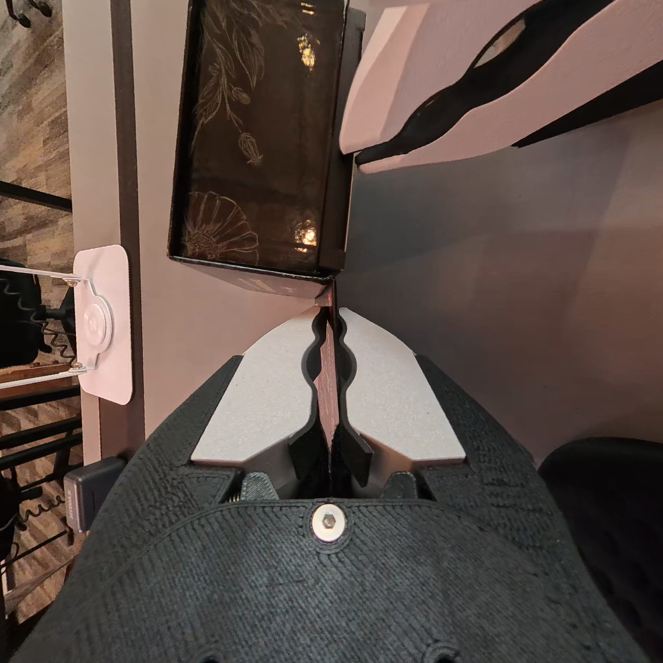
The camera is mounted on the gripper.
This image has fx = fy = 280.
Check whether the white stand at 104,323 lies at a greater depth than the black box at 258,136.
Yes.
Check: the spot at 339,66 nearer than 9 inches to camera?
Yes.
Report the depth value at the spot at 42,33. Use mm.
The camera is 2012 millimetres from the spot at 42,33.
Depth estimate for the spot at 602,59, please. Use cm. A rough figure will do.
It's roughly 8 centimetres from the lens.
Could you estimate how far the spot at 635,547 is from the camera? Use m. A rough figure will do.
Close to 0.14 metres.
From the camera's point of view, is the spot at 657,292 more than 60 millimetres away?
Yes.
